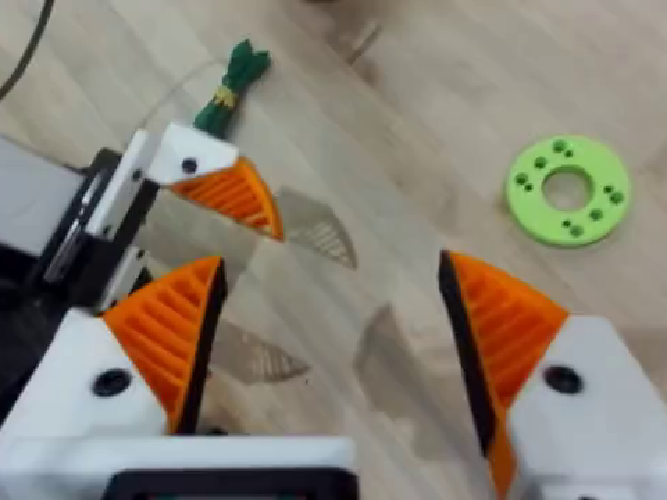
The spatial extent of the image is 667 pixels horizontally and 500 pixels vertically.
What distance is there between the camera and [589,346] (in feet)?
0.416

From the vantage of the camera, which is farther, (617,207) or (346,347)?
(346,347)

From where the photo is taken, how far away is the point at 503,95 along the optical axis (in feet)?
1.440

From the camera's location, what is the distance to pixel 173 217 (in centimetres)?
51.2

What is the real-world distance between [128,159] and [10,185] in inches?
2.53

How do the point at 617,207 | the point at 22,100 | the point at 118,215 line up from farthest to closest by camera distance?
the point at 22,100 → the point at 617,207 → the point at 118,215

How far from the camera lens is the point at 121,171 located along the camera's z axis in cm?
30.2

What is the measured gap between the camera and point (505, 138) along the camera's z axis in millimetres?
434

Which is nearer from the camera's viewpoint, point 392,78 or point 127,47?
point 392,78

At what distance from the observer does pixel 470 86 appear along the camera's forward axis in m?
0.447

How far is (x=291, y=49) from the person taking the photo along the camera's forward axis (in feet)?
1.631

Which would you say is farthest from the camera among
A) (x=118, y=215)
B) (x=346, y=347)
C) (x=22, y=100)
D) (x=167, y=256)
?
(x=22, y=100)

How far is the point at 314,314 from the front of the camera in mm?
461

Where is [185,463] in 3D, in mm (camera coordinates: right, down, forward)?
(-29, 42, 99)

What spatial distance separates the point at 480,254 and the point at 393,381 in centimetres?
13.0

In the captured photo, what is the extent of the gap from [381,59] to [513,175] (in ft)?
0.547

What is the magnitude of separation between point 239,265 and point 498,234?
237 mm

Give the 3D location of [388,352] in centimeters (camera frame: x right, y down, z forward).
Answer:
(4.7, 8.8, 44.0)

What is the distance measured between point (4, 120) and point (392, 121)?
1.508ft

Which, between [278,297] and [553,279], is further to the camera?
[278,297]

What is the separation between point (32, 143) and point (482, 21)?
499 millimetres

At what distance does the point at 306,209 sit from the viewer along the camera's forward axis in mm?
474

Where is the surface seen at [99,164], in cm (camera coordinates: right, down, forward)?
(-14.3, -5.2, 30.6)
